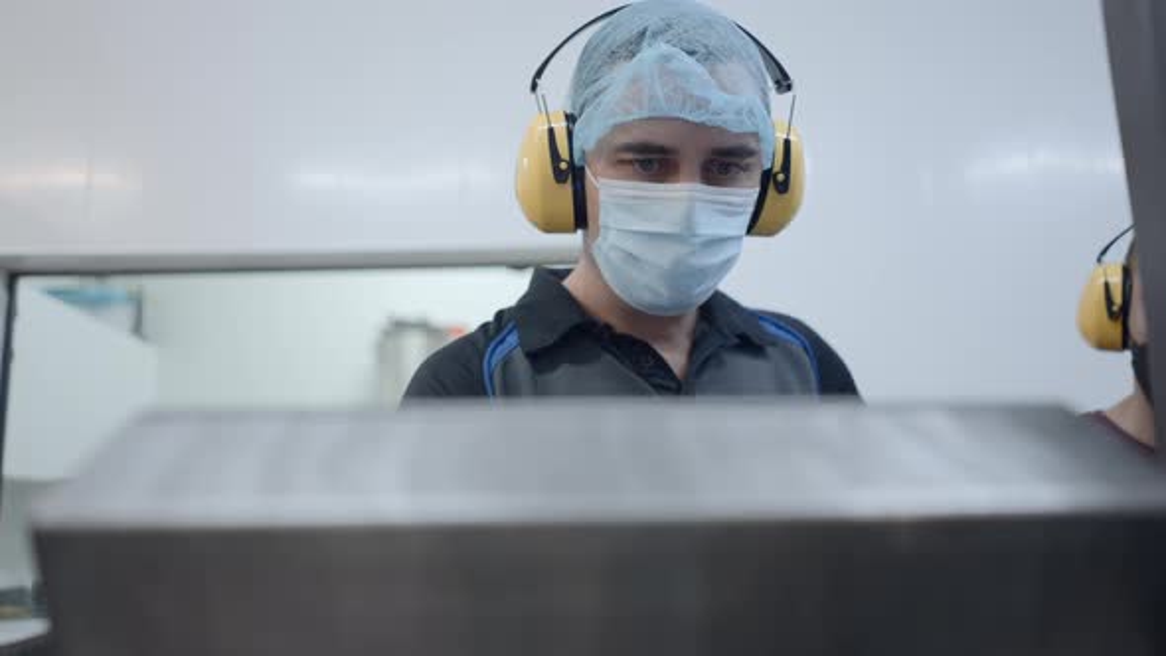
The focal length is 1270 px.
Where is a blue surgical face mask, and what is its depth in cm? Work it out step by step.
Location: (668, 242)
Edges: (591, 253), (748, 228)
Apparent size = √((748 - 591)² + (253 - 228)²) = 159 px
Physical size ≈ 13.6 cm
Depth = focal length · physical size / apparent size = 1270 · 13.6 / 159 = 108.6 cm
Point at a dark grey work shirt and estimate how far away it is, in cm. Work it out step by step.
Location: (627, 360)
Edges: (421, 364), (844, 364)
Apparent size = 844 - 421 = 423 px
Physical size ≈ 34.3 cm
Depth = focal length · physical size / apparent size = 1270 · 34.3 / 423 = 103.0 cm
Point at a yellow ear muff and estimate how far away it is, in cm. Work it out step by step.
Location: (560, 178)
Edges: (514, 174), (805, 184)
Apparent size = √((805 - 514)² + (184 - 174)²) = 291 px
Physical size ≈ 25.3 cm
Depth = focal length · physical size / apparent size = 1270 · 25.3 / 291 = 110.4 cm
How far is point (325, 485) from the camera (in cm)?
50.0
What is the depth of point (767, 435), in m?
0.513
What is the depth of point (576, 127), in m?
1.095
